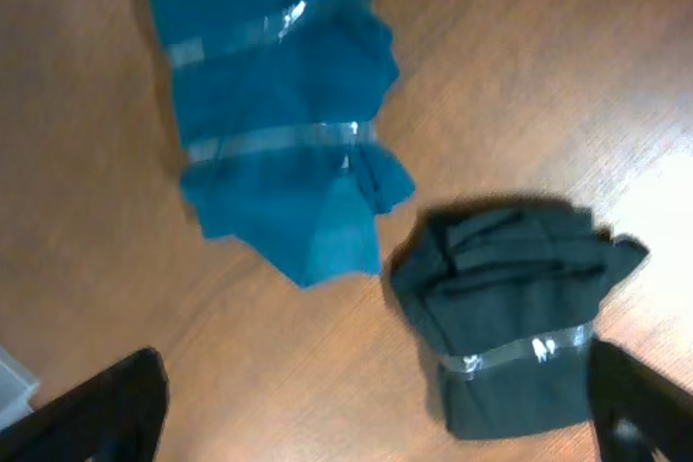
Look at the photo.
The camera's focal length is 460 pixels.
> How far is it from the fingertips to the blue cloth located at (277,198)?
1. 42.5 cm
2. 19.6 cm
2.
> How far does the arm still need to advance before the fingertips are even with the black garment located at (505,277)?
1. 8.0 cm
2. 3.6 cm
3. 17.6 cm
3.
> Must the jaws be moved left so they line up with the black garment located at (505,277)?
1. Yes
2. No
2.
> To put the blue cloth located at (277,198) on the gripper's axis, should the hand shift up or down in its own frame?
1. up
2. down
2.
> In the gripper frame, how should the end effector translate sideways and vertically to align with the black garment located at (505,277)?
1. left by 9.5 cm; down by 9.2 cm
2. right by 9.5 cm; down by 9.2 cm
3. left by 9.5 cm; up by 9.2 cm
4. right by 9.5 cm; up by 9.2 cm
2.
